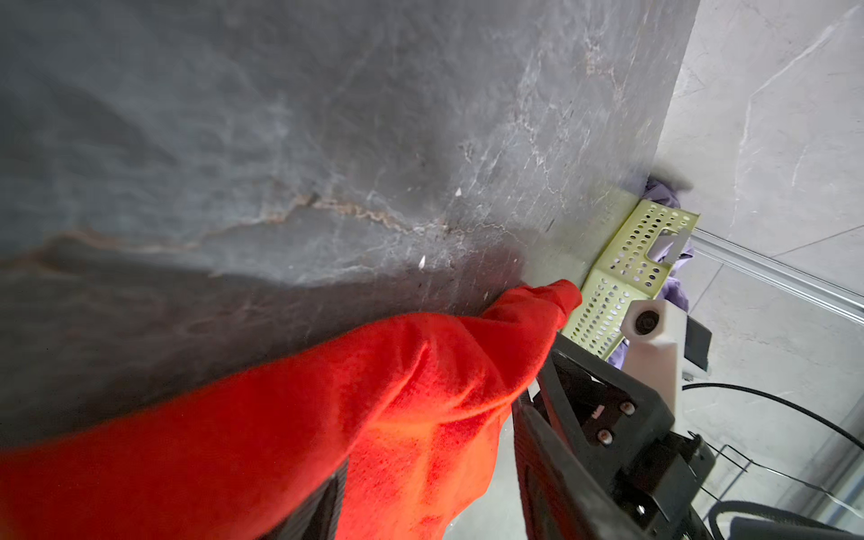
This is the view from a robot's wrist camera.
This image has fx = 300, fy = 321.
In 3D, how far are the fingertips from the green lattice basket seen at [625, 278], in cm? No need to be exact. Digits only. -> 43
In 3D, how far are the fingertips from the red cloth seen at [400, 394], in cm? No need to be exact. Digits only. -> 2
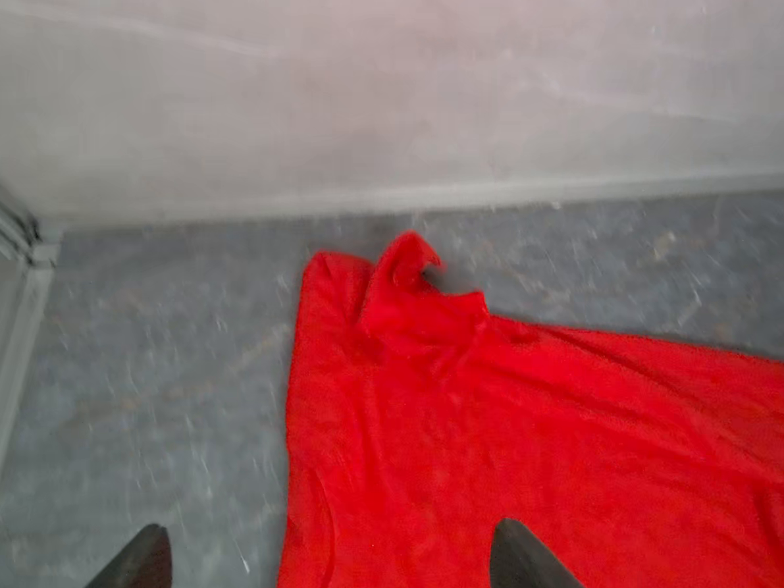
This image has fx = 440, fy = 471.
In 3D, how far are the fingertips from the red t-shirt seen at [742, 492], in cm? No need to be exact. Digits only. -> 41
